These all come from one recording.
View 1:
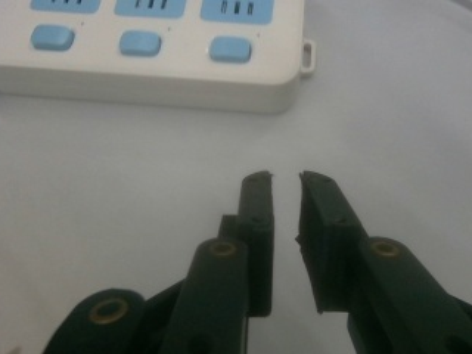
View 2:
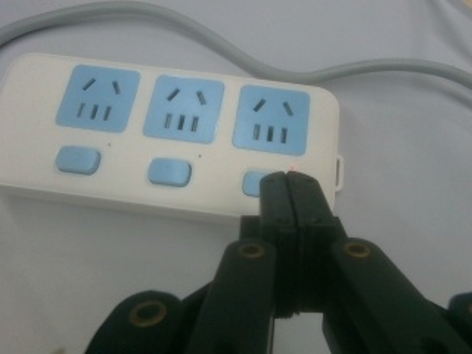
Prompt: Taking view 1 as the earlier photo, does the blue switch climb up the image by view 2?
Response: no

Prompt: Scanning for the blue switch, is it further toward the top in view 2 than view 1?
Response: no

